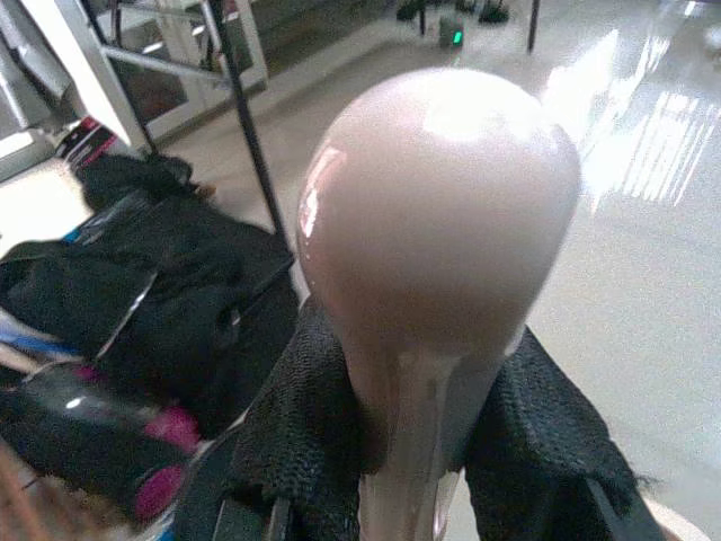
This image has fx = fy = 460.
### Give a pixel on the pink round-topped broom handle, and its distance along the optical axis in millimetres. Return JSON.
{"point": [433, 215], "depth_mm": 58}

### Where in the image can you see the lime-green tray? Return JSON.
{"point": null}

